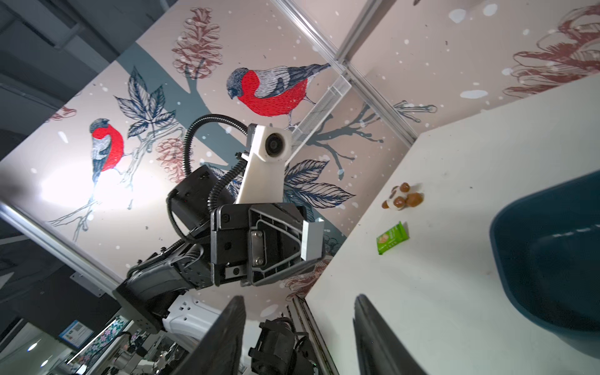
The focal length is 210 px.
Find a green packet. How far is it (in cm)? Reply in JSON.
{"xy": [397, 235], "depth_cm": 50.9}
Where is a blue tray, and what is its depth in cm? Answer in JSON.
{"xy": [544, 231], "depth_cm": 28.1}
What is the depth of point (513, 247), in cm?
28.2
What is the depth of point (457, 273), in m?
0.353
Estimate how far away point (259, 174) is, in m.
0.212
